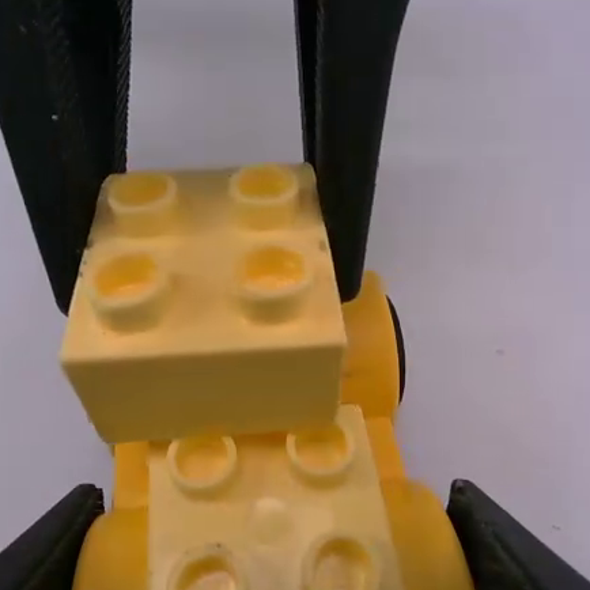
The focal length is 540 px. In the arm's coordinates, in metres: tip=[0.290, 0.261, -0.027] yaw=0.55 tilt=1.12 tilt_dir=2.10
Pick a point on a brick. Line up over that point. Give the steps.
Brick: at (205, 386)
Where the gripper would land: (274, 515)
Offset right in the picture: about -0.010 m
Offset up in the picture: about 0.004 m
Picture right, in the arm's axes = (cos(yaw), sin(yaw)) = (cos(0.55), sin(0.55)) = (0.853, 0.523)
Picture up, in the arm's axes = (-sin(yaw), cos(yaw)) = (-0.523, 0.853)
Move = offset right * picture right + offset up * picture up = -0.010 * (0.853, 0.523) + 0.004 * (-0.523, 0.853) = (-0.011, -0.002) m
Target = tip + move = (0.290, 0.261) + (-0.011, -0.002) = (0.279, 0.259) m
Length of the move = sqrt((-0.011)^2 + (-0.002)^2) = 0.011 m
Lined up already (within 0.02 m)? 0.011 < 0.02, so yes
